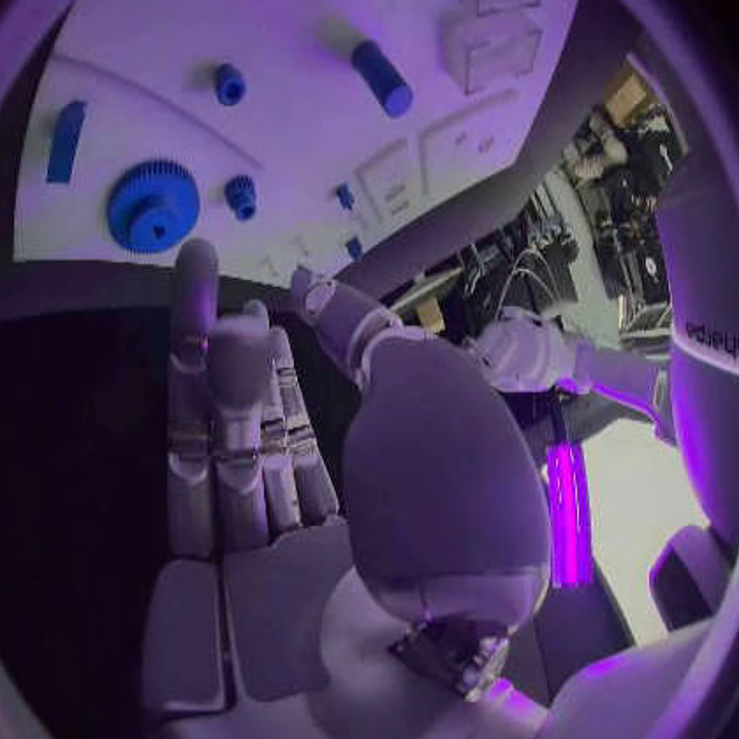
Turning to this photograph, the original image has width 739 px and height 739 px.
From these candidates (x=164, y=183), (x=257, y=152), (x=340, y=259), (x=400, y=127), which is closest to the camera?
(x=164, y=183)

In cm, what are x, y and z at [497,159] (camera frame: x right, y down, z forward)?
(17.4, -22.3, 24.8)

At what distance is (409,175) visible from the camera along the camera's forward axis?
21.9 centimetres

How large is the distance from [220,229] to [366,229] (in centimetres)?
19.3

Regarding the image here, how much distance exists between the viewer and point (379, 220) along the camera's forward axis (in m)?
0.294

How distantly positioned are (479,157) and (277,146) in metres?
0.238

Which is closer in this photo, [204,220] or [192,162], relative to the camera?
[192,162]

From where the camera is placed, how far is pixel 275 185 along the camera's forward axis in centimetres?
15.6

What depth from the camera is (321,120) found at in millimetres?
122

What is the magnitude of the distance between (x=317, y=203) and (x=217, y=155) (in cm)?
11.2

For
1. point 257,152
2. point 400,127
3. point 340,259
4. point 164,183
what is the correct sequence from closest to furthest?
point 164,183, point 257,152, point 400,127, point 340,259

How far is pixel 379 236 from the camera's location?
339mm

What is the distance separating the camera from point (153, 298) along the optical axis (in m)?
0.174

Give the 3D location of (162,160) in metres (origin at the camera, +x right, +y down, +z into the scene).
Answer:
(-0.111, -0.097, 0.081)

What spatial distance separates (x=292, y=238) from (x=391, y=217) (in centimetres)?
13.3

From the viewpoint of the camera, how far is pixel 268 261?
24.5 cm

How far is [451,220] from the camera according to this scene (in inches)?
16.10

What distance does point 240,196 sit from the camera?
128 mm

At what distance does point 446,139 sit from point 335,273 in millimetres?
242

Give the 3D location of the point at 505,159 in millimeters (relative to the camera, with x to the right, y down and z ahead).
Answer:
(194, -233, 255)

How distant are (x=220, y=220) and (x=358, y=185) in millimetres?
131

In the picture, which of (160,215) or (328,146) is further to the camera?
(328,146)

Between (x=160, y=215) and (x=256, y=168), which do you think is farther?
(x=256, y=168)
